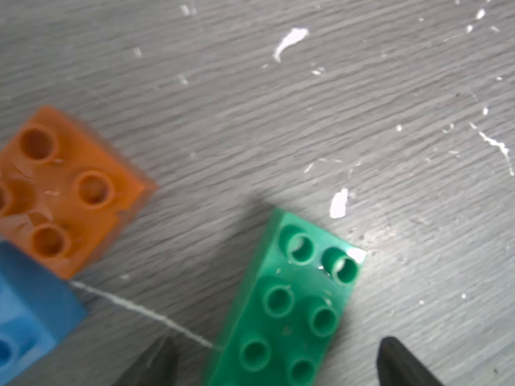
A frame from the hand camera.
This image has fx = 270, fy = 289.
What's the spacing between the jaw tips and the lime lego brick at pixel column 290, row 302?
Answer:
About 0.027 metres.
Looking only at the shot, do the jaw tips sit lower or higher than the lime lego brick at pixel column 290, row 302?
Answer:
Lower.
